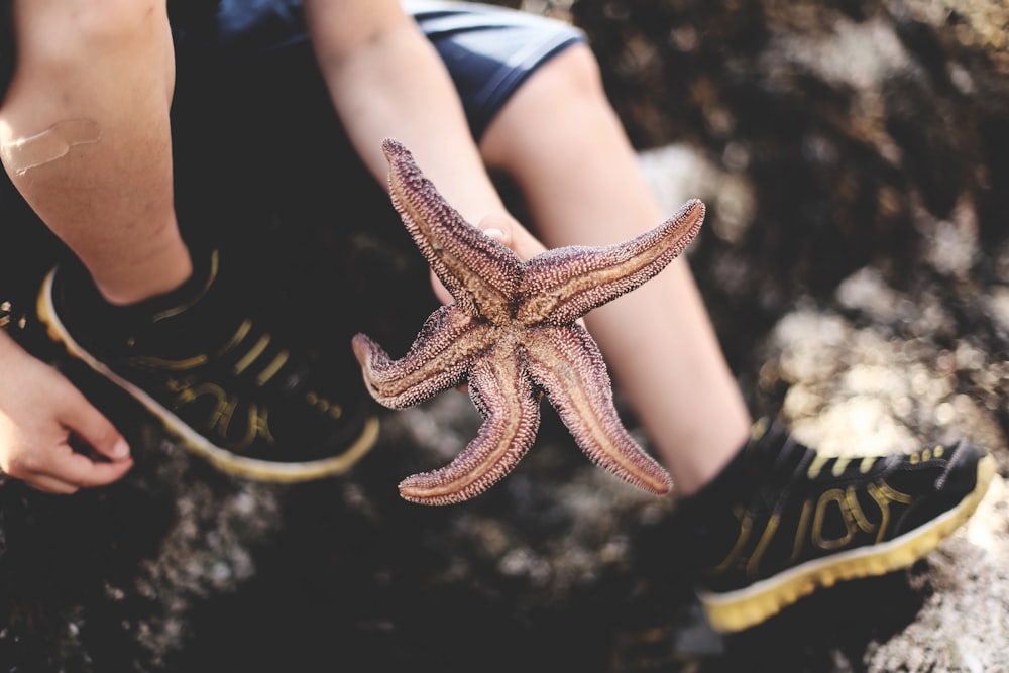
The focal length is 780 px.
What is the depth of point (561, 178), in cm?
43.6
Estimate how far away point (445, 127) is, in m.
0.385
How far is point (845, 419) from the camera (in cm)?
54.1
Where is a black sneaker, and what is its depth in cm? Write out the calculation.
Pixel: (216, 376)
Edge pixels: (43, 289), (367, 449)
Span in the image = √((367 − 43)² + (449 − 289)²) = 361 px
Real span ≈ 20.0 cm
Distance from the camera = focal length × real span / span in the image = 780 × 20.0 / 361 = 43.2 cm
